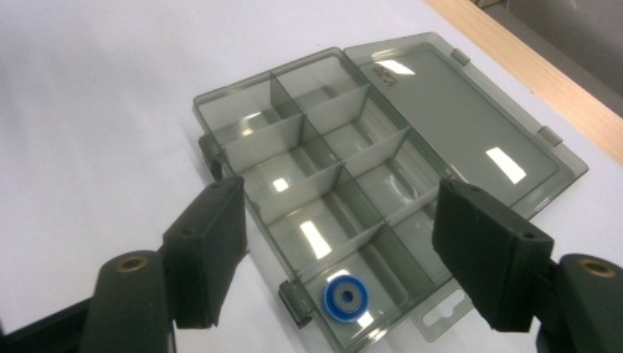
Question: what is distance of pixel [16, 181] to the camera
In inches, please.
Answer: ~9.0 inches

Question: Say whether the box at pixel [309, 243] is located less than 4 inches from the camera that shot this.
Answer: no

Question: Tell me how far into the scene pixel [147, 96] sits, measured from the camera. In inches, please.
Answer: ~10.9 inches

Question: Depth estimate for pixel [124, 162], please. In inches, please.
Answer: ~9.6 inches

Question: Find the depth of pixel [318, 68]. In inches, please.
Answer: ~10.9 inches

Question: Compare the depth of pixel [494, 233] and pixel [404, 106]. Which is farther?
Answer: pixel [404, 106]

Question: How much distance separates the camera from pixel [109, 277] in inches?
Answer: ~2.4 inches

